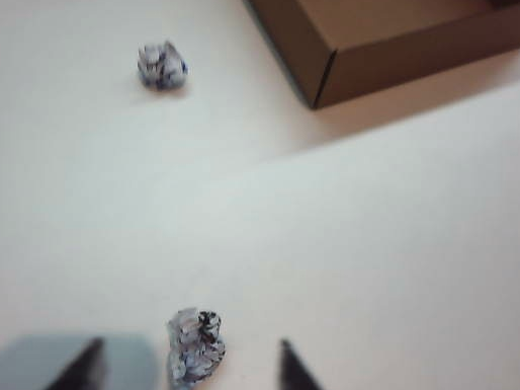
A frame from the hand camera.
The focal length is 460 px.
Gripper vs the paper box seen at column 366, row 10 in the camera picture: move up or move down to point straight at it? up
how far is the paper box in front of gripper along the direction its pointing
Answer in inches. approximately 13.5 inches
Is the paper box located at the right of the gripper, in this picture? yes
